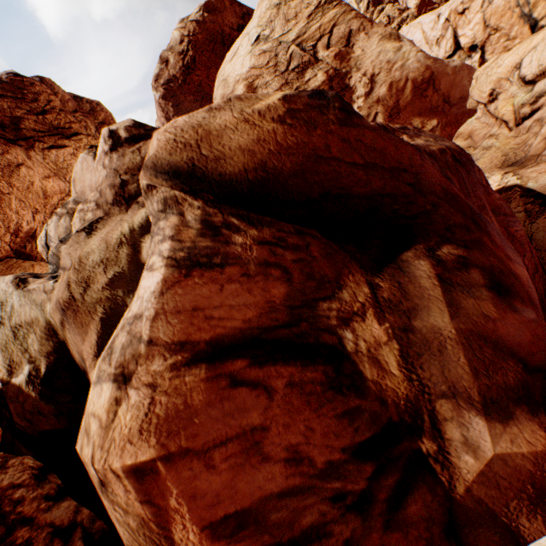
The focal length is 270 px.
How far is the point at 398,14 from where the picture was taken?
198 ft

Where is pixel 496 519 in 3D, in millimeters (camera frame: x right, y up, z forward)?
(3023, -3347, 3699)

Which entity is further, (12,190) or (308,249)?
(12,190)

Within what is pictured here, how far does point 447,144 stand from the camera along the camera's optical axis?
9383mm

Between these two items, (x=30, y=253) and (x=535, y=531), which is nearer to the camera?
(x=535, y=531)

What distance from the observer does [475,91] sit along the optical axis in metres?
18.9

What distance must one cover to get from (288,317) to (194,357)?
63.0 inches

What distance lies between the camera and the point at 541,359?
4.51m

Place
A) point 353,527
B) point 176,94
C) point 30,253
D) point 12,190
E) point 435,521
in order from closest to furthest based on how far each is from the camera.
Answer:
point 353,527 < point 435,521 < point 12,190 < point 30,253 < point 176,94

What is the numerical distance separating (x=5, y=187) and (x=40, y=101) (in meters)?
9.13

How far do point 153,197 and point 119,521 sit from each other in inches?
186

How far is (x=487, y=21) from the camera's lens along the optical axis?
118 feet

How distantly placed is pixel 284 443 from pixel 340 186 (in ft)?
13.8

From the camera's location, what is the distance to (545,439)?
12.1 ft

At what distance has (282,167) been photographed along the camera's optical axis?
492 cm

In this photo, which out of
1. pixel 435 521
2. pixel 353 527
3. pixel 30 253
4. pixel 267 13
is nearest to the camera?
pixel 353 527

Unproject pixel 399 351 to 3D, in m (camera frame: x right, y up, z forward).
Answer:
(2.02, -1.26, 4.35)

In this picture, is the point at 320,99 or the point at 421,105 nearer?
the point at 320,99

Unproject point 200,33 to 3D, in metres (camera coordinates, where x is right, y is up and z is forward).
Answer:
(-11.87, 38.95, 44.44)

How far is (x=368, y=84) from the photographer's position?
2622cm

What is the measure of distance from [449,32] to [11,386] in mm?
64819

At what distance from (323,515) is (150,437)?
2347 mm

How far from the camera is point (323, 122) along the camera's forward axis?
5172 millimetres
